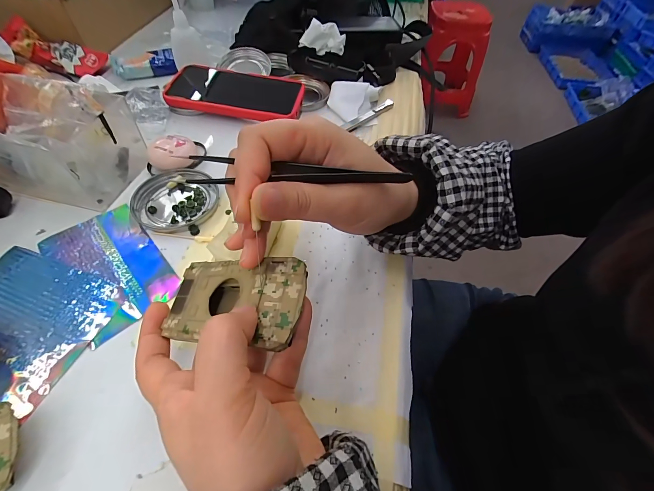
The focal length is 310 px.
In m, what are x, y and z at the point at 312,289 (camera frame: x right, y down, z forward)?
(-0.012, 0.037, 0.254)

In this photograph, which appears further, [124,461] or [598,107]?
[598,107]

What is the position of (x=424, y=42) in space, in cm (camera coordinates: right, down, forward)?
(16.1, -33.6, 50.4)

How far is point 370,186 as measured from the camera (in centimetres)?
17.6

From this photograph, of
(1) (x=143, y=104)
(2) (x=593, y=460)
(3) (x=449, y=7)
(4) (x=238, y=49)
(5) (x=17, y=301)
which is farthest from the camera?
(3) (x=449, y=7)

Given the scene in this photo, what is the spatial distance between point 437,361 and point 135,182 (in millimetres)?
391

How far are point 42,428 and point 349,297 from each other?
0.713 ft

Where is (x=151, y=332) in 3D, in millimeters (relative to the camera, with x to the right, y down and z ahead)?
(-107, 53, 187)

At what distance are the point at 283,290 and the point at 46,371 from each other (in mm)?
187

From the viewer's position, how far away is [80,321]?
0.231 meters

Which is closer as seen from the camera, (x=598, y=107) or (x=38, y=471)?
(x=38, y=471)

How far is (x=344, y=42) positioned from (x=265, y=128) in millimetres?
386

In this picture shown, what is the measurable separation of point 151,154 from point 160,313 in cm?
19.8

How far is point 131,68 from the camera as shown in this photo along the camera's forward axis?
0.424 metres

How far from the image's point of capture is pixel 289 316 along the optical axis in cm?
15.4

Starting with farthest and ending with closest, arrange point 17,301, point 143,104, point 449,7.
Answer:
point 449,7 > point 143,104 > point 17,301

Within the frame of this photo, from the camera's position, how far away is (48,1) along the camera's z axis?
1.292 feet

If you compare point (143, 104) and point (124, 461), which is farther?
point (143, 104)

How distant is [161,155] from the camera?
31.5cm

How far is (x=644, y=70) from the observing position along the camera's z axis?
1.860 meters

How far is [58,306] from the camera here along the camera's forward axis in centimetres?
23.7

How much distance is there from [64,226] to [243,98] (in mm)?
313

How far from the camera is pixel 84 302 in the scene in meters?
0.240
